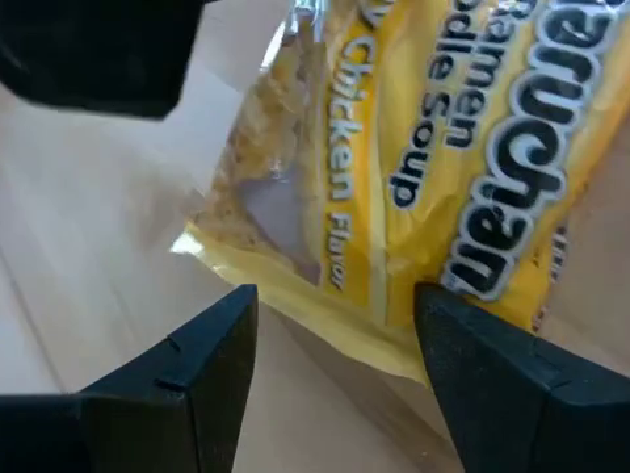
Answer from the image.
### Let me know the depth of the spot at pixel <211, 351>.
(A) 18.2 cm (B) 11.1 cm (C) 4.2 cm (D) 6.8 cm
(D)

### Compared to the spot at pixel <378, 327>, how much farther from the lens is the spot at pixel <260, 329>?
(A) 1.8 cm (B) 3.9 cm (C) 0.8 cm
(B)

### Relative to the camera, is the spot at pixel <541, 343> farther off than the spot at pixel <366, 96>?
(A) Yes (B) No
(B)

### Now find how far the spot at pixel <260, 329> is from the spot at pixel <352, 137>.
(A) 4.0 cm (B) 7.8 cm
(B)

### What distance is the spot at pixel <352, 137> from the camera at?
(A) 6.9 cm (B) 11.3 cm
(B)

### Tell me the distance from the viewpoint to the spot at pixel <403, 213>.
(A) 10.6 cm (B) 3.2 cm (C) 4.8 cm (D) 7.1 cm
(A)

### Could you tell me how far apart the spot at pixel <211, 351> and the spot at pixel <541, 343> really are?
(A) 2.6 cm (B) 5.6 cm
(B)

